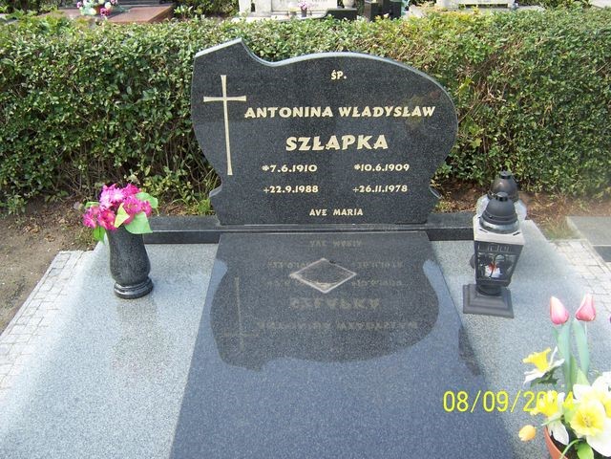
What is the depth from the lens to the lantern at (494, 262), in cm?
178.7
